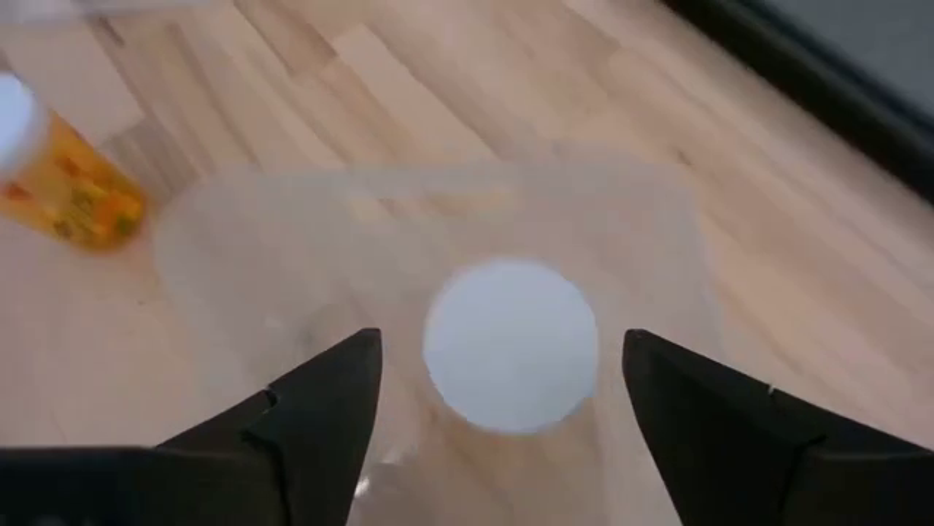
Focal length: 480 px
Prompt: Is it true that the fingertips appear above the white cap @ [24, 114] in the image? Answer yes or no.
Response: No.

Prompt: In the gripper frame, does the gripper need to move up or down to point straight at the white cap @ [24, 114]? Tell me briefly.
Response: Shift up.

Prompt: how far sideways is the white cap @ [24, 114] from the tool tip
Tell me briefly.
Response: Roughly 160 mm left.

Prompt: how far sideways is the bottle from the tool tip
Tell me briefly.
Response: Roughly 160 mm left.

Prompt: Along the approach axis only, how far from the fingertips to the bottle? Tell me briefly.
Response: 79 mm from the fingertips.

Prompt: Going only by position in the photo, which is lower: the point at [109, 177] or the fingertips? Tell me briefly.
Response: In the photo, the fingertips appear lower than the point at [109, 177].

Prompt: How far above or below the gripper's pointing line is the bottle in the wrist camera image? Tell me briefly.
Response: About 18 mm up.

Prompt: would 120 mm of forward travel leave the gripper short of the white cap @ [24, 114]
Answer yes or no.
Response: no

